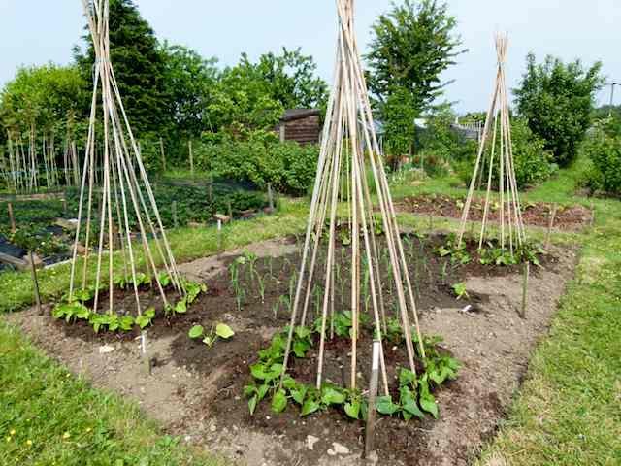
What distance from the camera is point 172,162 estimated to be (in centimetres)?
1648

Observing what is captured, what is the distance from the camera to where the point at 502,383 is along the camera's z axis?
2537 mm

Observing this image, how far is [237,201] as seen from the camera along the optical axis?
745 cm

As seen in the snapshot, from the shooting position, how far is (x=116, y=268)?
170 inches

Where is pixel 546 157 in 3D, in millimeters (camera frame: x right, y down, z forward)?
(6821, -2171, 11352)

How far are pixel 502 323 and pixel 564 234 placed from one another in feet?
11.6

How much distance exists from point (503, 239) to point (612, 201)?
585 centimetres

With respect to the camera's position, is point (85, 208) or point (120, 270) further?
point (85, 208)

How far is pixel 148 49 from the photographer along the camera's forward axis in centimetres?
1450

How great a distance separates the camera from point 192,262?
4680 millimetres

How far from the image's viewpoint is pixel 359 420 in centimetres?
212

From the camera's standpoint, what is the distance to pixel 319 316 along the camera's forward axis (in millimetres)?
3117

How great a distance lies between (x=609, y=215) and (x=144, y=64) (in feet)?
48.4

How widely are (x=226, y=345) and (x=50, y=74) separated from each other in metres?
22.4

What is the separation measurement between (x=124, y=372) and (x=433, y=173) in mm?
11661

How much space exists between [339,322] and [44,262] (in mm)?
3887

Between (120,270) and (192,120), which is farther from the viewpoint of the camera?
(192,120)

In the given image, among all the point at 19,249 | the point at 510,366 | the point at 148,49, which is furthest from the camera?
the point at 148,49

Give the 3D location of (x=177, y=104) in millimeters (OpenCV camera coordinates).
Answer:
(-6277, -6049, 18500)

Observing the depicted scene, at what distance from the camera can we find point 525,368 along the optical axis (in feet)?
8.88

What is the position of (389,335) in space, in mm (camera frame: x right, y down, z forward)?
(558, 722, 2773)

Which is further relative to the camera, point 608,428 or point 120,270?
point 120,270

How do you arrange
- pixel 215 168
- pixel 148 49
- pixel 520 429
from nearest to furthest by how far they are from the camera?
pixel 520 429 < pixel 215 168 < pixel 148 49
